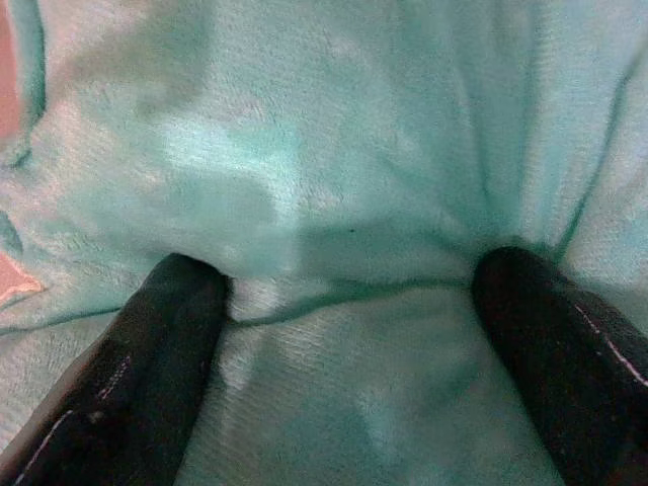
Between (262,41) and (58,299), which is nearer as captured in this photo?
(262,41)

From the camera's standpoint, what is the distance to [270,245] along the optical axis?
8.1 cm

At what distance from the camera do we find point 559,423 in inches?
2.82

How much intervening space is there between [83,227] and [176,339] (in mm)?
32

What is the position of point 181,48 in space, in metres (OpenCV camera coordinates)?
(-0.025, -0.033, 0.070)

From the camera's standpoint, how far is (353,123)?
7.4 centimetres

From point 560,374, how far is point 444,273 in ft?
0.110

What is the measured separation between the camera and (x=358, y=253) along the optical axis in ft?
0.284

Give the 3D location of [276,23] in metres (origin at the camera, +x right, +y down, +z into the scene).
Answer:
(-0.008, -0.036, 0.068)

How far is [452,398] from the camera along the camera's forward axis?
0.081 metres

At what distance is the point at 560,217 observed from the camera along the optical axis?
0.091m

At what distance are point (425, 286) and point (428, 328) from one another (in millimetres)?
11

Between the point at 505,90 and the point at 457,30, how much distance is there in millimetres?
16

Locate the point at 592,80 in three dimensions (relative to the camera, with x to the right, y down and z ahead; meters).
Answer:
(0.052, -0.032, 0.081)

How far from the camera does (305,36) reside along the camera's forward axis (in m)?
0.069

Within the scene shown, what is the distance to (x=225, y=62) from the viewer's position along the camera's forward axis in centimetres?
7.0

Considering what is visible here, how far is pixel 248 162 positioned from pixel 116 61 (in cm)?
2.8

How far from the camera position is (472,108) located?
8.2 centimetres
